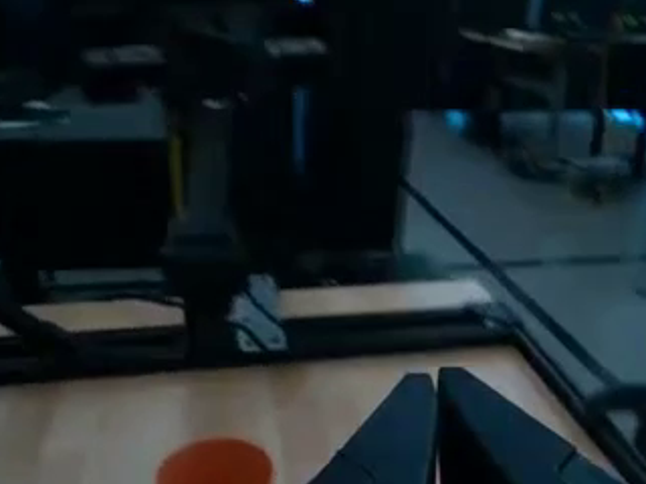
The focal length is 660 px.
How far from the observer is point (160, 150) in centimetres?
108.0

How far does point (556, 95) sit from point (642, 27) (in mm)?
688

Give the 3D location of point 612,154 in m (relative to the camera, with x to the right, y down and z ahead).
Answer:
(2.002, -0.604, 4.444)

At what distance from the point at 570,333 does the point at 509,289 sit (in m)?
0.448

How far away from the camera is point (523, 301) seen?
2900 millimetres

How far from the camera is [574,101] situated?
4.500 meters

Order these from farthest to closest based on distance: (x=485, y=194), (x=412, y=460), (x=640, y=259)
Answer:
(x=485, y=194)
(x=640, y=259)
(x=412, y=460)

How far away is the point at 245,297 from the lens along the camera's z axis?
2.645ft

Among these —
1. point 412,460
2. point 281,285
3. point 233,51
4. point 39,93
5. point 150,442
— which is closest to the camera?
point 412,460

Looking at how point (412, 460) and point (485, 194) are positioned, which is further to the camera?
point (485, 194)

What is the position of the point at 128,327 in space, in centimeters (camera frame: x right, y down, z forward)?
(-22.9, 10.3, 78.7)

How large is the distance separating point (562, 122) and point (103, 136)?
13.471 ft

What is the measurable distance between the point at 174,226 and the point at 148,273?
487mm

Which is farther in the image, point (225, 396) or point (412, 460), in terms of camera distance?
point (225, 396)

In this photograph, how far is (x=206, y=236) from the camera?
2.217ft

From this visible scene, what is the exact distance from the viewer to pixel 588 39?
4.336m

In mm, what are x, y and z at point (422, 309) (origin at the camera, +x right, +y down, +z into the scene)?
(132, 90, 853)

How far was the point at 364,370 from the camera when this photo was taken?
2.431ft

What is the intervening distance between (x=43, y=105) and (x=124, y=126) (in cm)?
18.5

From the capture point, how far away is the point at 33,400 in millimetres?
676

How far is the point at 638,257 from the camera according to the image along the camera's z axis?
342.6 cm

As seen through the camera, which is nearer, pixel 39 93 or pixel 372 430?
pixel 372 430

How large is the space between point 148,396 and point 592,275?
2922 millimetres
